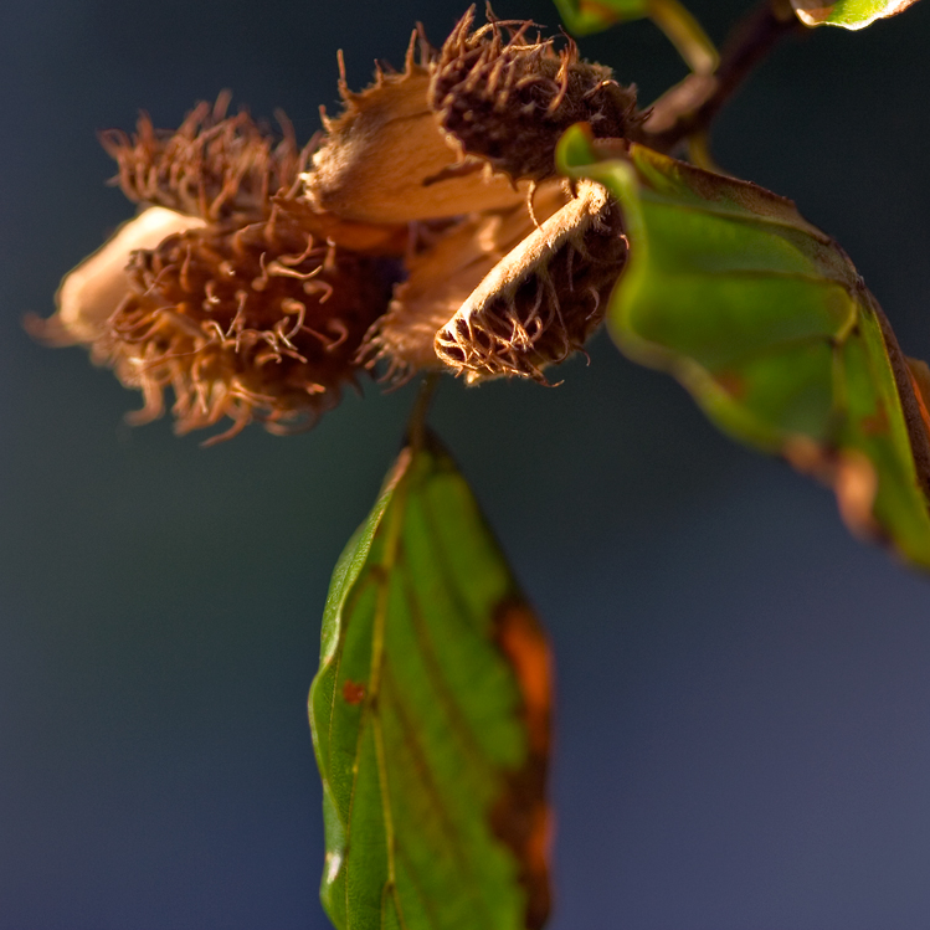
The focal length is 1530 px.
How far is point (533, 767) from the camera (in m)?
0.121
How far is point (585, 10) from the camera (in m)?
0.122
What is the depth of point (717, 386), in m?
0.073
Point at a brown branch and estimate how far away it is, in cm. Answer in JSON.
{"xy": [730, 71], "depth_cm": 11.3}
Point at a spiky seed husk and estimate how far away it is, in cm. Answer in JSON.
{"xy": [461, 124], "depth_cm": 9.2}
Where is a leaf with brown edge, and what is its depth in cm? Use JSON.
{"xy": [786, 354], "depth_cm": 7.8}
